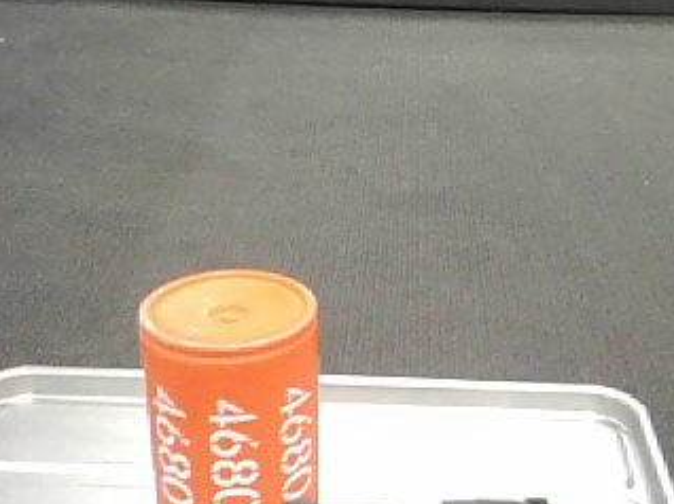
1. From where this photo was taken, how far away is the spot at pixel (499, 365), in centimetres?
Roughly 41.6 centimetres.
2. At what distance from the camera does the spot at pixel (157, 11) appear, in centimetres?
95.8 centimetres from the camera.
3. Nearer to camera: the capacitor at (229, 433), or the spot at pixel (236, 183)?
Looks like the capacitor at (229, 433).
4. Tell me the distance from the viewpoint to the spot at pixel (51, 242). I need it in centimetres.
The spot at pixel (51, 242) sits about 51.8 centimetres away.
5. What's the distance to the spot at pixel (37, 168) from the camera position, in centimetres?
I'd say 60.7 centimetres.
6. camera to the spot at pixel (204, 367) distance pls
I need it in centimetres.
The camera is 26.5 centimetres from the spot at pixel (204, 367).
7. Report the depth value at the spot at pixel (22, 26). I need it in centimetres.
Roughly 90.5 centimetres.
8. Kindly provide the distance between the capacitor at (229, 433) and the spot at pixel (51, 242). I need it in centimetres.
That's roughly 27.2 centimetres.
